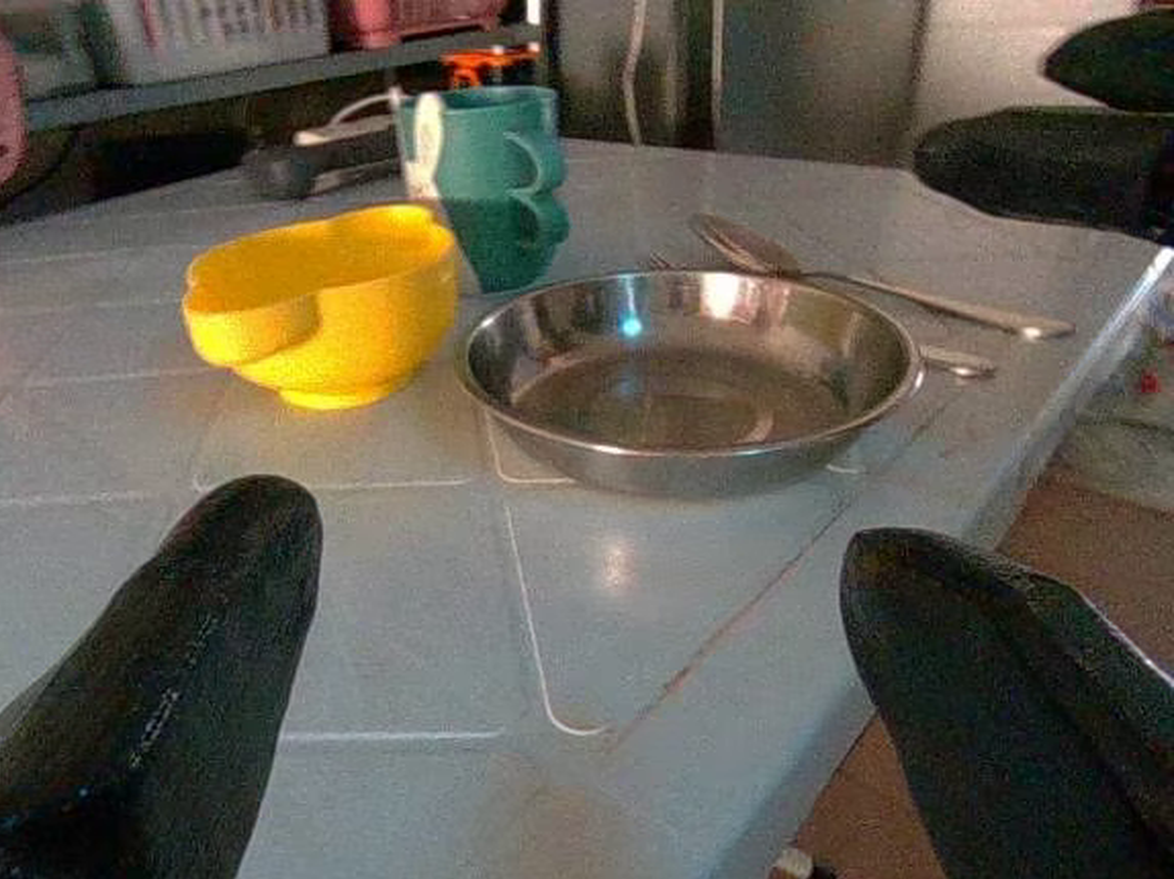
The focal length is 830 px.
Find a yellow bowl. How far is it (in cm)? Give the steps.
Location: (326, 311)
Opposite edges: (192, 344), (455, 286)
Span in the image = sqrt((455 - 192)^2 + (344 - 286)^2) = 269 px
Real span: about 10.3 cm
Distance from the camera = focal length * real span / span in the image = 830 * 10.3 / 269 = 31.8 cm
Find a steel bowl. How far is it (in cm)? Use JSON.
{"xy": [675, 383], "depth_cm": 33.4}
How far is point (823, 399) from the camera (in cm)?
31.8
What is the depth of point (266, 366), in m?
0.318
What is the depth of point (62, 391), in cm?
38.9
